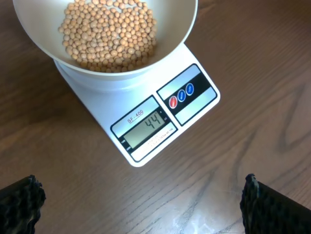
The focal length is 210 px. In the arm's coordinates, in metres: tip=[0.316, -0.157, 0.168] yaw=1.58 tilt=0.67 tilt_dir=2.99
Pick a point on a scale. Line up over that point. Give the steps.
Scale: at (149, 126)
Going straight down, the gripper lands at: (125, 171)
Gap right in the image: about 0.026 m
Gap up in the image: about 0.054 m
Image right, in the arm's axes = (cos(yaw), sin(yaw)) = (cos(1.58), sin(1.58)) = (-0.009, 1.000)
Image up, in the arm's axes = (-sin(yaw), cos(yaw)) = (-1.000, -0.009)
Move = gap right * image right + gap up * image up = 0.026 * (-0.009, 1.000) + 0.054 * (-1.000, -0.009) = (-0.054, 0.026) m
Target = tip + move = (0.316, -0.157) + (-0.054, 0.026) = (0.262, -0.131) m
Distance to move = sqrt((-0.054)^2 + 0.026^2) = 0.060 m
Already lined up (within 0.02 m)? 0.060 >= 0.02, so no
